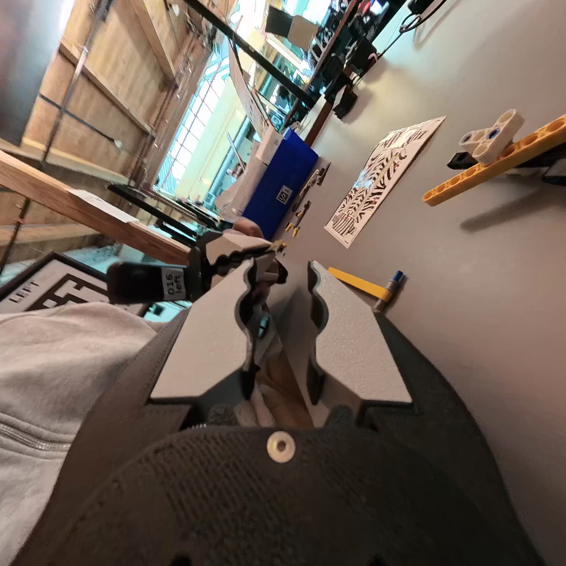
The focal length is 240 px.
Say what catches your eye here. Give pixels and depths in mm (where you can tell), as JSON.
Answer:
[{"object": "white connector", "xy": [493, 138], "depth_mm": 116}, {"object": "printed instruction sheet", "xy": [383, 180], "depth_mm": 258}, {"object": "grey pin", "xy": [380, 305]}]

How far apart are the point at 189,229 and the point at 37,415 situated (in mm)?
733

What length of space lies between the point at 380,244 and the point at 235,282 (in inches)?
6.13

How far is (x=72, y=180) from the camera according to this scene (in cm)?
409.8

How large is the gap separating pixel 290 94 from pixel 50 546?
6.379 meters

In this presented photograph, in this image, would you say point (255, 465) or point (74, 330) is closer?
point (255, 465)

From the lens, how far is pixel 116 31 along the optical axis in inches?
135.85

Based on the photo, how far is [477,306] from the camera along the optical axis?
0.119m

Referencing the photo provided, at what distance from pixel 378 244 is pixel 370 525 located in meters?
0.206

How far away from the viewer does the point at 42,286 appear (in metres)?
0.635

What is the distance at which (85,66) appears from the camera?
2.982 meters

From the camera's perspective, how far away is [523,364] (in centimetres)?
9.4

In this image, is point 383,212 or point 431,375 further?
point 383,212

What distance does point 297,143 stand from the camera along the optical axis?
0.599 meters

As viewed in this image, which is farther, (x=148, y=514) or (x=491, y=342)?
(x=491, y=342)

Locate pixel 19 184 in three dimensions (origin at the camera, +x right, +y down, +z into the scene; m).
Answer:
(-1.807, -0.673, 1.631)

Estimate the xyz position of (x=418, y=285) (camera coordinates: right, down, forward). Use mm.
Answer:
(89, 1, 156)

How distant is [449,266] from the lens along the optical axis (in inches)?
5.62
